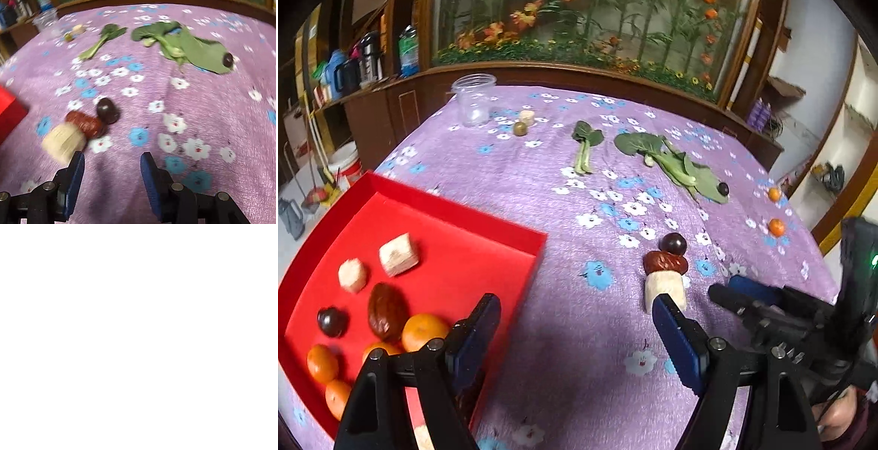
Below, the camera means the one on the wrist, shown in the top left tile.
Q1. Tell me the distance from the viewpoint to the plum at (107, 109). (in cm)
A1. 16.2cm

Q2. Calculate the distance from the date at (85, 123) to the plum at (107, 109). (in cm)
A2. 2.7cm

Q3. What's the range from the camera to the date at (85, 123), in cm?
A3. 15.0cm

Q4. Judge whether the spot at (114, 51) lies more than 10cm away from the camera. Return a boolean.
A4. true

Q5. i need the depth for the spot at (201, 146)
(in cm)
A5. 14.8cm

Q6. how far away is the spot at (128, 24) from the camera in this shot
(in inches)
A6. 14.7in

